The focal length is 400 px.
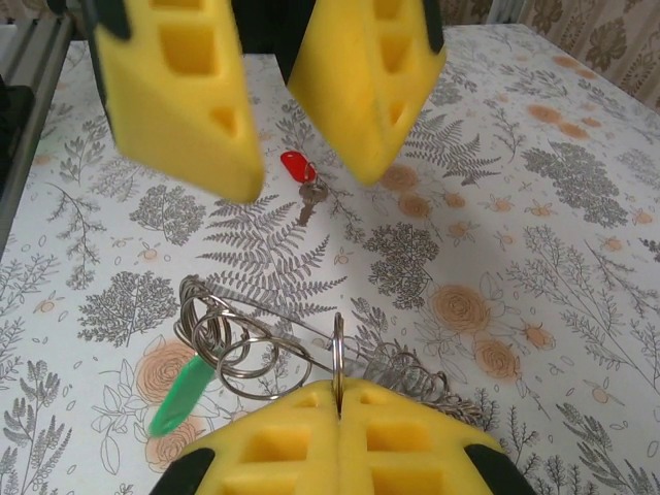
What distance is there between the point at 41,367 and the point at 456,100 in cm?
48.1

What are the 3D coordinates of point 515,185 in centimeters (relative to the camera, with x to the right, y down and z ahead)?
(17.5, -6.0, 38.5)

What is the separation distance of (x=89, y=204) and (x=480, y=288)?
318 mm

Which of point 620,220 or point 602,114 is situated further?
point 602,114

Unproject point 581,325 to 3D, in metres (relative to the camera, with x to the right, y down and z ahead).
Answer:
(0.176, 0.055, 0.283)

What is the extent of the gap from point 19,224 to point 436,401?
33.3 centimetres

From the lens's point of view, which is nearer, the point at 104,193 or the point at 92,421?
the point at 92,421

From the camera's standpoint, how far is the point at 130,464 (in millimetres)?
206

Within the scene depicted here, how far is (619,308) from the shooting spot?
295 mm

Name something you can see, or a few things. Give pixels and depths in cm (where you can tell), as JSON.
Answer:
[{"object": "red key", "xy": [299, 165], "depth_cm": 37.7}, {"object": "keyring", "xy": [338, 345]}, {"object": "green key", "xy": [180, 397]}]

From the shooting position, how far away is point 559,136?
0.450 metres

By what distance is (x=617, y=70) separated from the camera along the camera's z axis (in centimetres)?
58.0

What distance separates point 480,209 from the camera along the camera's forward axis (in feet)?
1.175

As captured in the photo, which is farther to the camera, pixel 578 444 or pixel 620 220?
pixel 620 220

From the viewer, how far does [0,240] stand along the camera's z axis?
29.9 centimetres

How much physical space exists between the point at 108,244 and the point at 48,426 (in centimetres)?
13.2

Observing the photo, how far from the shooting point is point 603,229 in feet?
1.153

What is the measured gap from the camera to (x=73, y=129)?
1.300 feet
